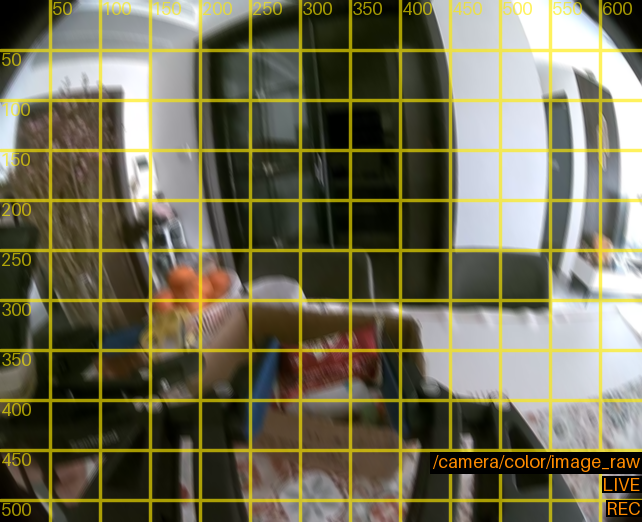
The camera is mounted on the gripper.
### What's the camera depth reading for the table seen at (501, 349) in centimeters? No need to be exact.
38

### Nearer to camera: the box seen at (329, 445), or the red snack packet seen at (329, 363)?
red snack packet

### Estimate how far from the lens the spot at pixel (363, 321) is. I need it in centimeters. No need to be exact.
29

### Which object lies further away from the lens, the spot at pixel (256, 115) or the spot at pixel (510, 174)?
spot at pixel (256, 115)

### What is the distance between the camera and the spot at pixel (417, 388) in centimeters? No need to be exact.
7

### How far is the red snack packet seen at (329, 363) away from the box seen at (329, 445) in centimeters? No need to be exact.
14

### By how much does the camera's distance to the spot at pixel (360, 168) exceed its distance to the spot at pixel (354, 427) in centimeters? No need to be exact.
123

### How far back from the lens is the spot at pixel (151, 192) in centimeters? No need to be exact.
157

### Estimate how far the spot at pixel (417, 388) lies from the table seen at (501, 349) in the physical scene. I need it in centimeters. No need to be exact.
45

